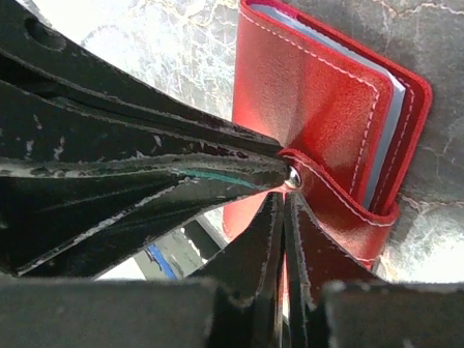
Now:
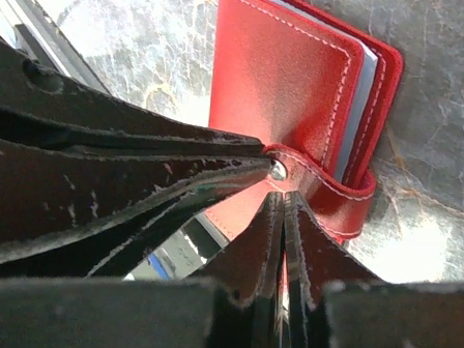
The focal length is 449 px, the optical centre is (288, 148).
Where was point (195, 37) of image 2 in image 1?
[183, 54]
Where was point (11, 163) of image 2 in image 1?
moved
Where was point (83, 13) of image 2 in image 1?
[96, 41]
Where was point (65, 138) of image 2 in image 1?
moved
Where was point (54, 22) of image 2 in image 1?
hidden
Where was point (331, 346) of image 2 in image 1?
on the gripper
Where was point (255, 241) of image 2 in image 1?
on the gripper
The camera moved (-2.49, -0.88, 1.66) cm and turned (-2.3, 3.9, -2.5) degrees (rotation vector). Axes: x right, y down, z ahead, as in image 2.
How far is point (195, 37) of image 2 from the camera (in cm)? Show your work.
Same point in image 1: (183, 54)
Lens distortion: small
With the camera's turn undone = (183, 54) rotated by (2.3, -3.9, 2.5) degrees = (154, 28)
Disparity in x = 154 - 195 = -41 px
Pixels from centre = 154 - 288 = -134 px
Depth = (focal length * move right - pixels from centre * move ahead) / disparity = (449 * (-2.49) - (-134) * 1.66) / (-41) = (-1118.01 - (-222.44)) / (-41) = -895.57 / (-41) = 21.8 cm
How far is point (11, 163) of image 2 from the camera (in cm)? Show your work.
Same point in image 1: it moved, so can't triangulate
Depth by eye: about 7.0 cm
